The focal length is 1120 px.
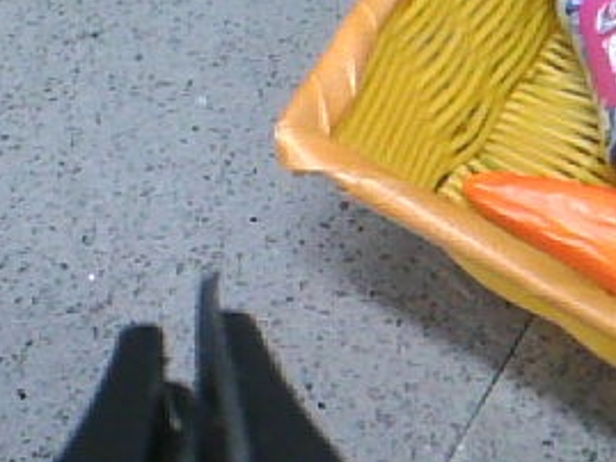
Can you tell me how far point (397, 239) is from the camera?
1.125 ft

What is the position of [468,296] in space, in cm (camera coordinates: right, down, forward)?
(4.5, 1.8, 33.6)

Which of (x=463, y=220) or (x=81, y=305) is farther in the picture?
(x=81, y=305)

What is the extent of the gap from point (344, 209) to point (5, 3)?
0.137m

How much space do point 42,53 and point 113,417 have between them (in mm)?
290

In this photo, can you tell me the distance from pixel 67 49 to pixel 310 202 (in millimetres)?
97

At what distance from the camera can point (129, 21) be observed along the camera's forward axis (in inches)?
14.75

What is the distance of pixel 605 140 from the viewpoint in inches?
13.02

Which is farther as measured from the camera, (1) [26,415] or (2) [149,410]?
(1) [26,415]

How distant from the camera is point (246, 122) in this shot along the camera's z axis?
359 millimetres

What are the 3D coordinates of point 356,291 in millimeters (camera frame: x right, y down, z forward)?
(13, 17, 333)

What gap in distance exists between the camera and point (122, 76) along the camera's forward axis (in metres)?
0.363

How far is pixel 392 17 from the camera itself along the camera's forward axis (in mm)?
304

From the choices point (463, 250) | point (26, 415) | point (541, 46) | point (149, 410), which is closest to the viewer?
point (149, 410)

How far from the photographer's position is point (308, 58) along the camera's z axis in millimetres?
374

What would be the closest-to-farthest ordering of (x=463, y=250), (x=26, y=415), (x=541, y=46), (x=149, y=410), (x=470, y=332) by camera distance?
(x=149, y=410) < (x=463, y=250) < (x=26, y=415) < (x=470, y=332) < (x=541, y=46)

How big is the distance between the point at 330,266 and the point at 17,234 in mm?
93

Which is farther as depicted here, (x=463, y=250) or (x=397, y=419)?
(x=397, y=419)

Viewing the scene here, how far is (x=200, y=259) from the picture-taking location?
1.091 ft

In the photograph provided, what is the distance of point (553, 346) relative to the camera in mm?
331

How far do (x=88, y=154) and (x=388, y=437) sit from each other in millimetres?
122

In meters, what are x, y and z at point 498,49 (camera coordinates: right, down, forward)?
(0.058, -0.056, 0.351)

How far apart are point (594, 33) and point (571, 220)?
0.206ft
